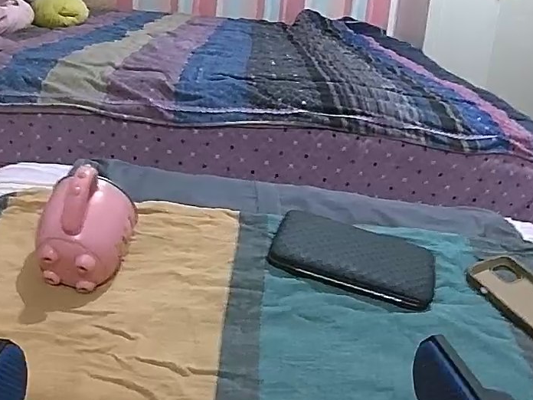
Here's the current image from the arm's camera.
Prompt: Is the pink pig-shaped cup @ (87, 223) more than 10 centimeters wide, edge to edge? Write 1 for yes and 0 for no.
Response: 0

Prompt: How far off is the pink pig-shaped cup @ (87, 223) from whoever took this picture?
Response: ~33.9 centimeters

